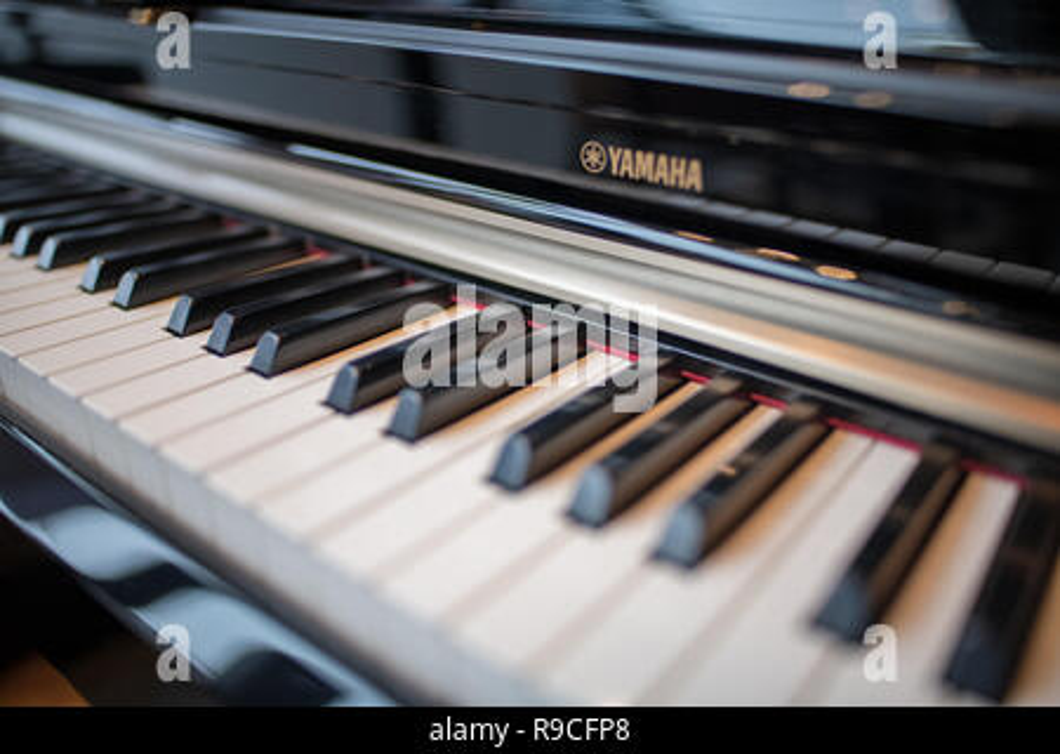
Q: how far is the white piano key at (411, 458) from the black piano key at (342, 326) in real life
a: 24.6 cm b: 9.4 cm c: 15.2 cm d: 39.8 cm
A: b
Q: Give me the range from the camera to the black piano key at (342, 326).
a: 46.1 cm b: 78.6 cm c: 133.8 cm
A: a
